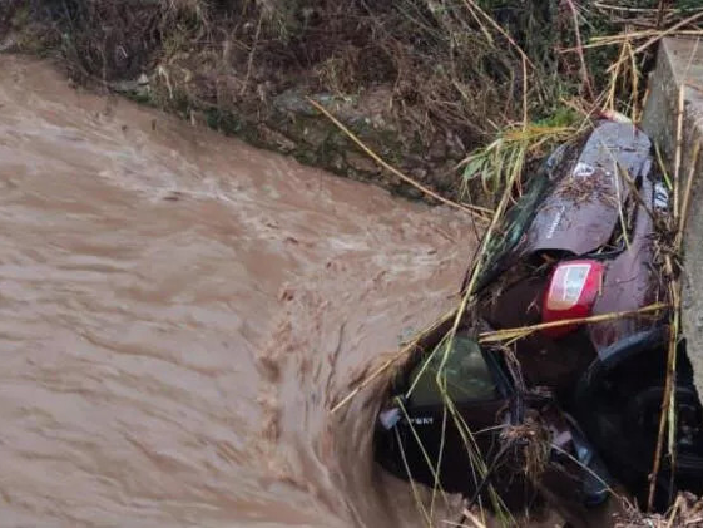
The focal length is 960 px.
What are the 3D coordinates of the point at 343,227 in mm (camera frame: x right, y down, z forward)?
(-50, -245, 6462)

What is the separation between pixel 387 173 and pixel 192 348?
2.76m

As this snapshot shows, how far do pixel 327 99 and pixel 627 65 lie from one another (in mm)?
2274

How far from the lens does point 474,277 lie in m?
3.85

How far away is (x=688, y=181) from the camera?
3748mm

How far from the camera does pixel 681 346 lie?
3.41 metres

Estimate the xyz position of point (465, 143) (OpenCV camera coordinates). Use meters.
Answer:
(0.83, -0.88, 6.95)

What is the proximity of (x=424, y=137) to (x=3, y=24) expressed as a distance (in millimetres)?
3985

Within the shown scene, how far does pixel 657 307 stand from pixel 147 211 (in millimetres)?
3623

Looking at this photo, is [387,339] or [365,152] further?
[365,152]

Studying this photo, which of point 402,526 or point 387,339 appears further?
point 387,339

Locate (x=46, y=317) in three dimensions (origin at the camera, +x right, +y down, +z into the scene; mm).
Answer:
(-1498, 266, 4790)

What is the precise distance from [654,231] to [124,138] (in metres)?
4.65

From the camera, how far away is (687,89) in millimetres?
4504

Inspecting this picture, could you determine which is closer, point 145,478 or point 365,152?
point 145,478

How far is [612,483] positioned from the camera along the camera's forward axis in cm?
344

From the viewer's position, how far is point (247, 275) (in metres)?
5.50

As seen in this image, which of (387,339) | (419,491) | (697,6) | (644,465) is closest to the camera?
(644,465)

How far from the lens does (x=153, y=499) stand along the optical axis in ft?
12.2

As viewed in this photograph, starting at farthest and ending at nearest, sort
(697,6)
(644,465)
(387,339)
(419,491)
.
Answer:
1. (697,6)
2. (387,339)
3. (419,491)
4. (644,465)

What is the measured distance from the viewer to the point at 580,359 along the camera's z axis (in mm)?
3360

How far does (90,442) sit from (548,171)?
92.1 inches

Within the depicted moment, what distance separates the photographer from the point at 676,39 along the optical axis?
5.82 m
